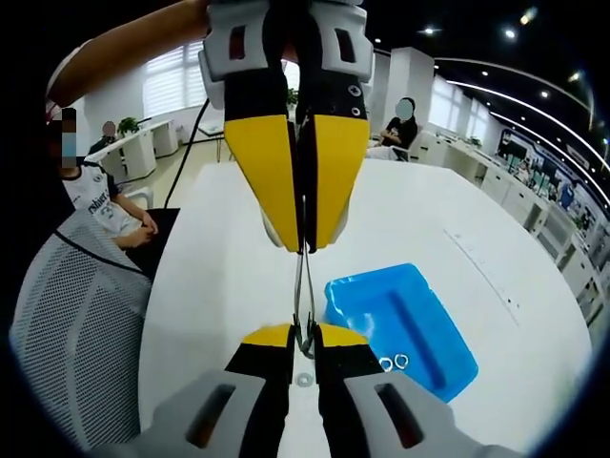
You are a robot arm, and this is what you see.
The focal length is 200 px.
estimated depth of the surface at (160,357) (cm)	14.9
viewer distance to the surface at (322,201) (cm)	6.5
distance camera to the surface at (404,75) (cm)	269.7
front-most of the surface at (231,260), the surface at (429,238)	surface at (231,260)
